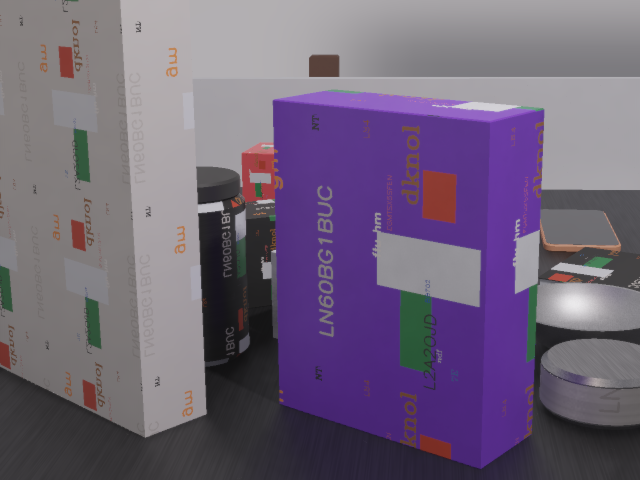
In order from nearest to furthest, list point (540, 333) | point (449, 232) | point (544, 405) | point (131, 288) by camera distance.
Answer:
point (449, 232)
point (131, 288)
point (544, 405)
point (540, 333)

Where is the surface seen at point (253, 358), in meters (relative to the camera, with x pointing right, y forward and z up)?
(-0.051, 0.855, -0.091)

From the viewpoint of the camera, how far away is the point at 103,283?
718 mm

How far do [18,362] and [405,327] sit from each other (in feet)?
1.018

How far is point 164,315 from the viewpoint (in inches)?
28.00

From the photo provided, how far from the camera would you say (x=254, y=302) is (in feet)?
3.192

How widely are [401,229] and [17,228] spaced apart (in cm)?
28.6

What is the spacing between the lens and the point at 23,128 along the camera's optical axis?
0.751 meters

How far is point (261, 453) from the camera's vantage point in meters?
0.695

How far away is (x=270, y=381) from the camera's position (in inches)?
31.88

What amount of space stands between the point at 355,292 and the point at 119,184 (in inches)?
6.38

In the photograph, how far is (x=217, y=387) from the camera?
0.800 m

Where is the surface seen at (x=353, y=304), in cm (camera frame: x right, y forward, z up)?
(2.1, 70.6, -4.1)

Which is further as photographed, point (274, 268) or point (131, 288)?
point (274, 268)

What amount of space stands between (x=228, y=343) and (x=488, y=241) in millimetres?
274

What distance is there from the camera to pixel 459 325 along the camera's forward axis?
657mm

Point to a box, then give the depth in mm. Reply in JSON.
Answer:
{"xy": [409, 266], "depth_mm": 671}

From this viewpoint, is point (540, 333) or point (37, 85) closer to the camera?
point (37, 85)
